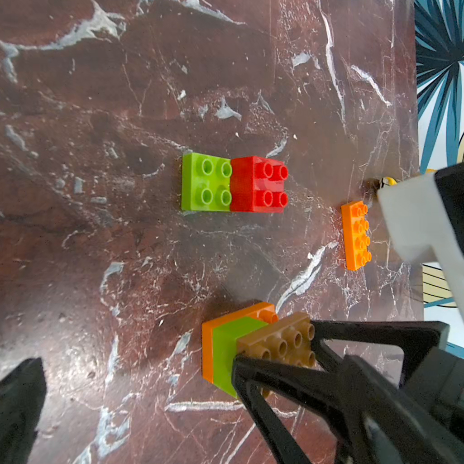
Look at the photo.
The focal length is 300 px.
Question: With the origin at the orange oblong brick at 356,225 and x increasing to the left in the image, is the lime green square brick at 205,170's x coordinate positive or negative?
Answer: Positive

Question: Suppose a depth sensor's output is colored so far things are bright and near things are dark. Which of the lime green square brick at 205,170 or the orange oblong brick at 356,225 shows up brighter?
Answer: The orange oblong brick

Question: Which is horizontally closer to the image's left edge, the lime green square brick at 205,170 or the orange oblong brick at 356,225?
Answer: The lime green square brick

Question: Would the lime green square brick at 205,170 need a longer hook than the orange oblong brick at 356,225 to pull it in to the camera?
Answer: No

